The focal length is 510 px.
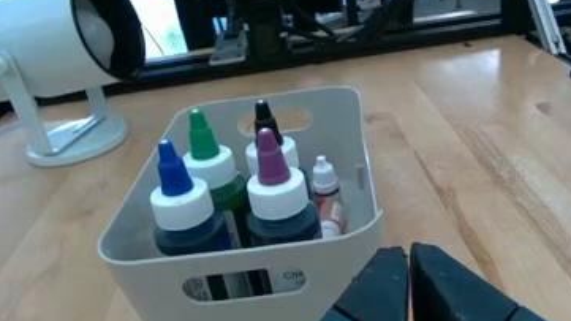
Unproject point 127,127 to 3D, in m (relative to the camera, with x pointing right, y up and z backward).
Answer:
(-0.183, 0.039, -0.632)

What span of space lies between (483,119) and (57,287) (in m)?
0.40

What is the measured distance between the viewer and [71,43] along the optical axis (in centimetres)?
49.1

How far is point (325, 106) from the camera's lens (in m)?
0.39

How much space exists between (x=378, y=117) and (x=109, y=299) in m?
0.32

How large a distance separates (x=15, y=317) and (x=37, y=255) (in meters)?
0.07

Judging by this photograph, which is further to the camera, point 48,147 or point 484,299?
point 48,147

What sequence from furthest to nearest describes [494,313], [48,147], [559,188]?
[48,147] > [559,188] > [494,313]

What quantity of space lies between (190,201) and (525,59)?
558mm

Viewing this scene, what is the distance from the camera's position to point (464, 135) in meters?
0.47

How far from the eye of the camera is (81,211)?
0.47 m

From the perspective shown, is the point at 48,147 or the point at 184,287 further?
the point at 48,147

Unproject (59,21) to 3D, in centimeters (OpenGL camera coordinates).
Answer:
(-19.9, 12.4, -48.8)

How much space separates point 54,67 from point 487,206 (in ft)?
1.33

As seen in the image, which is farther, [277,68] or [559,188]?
[277,68]

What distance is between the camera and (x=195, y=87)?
73.3cm

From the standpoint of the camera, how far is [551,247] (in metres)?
0.32

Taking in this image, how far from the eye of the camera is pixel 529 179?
1.273ft

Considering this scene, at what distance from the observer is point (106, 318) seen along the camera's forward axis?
34.0cm

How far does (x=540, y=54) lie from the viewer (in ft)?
2.09

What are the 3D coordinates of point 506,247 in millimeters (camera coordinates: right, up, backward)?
(147, -58, -324)

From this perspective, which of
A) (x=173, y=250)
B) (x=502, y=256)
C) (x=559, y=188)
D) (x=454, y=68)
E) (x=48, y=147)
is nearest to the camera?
(x=173, y=250)

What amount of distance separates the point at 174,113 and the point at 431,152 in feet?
1.10
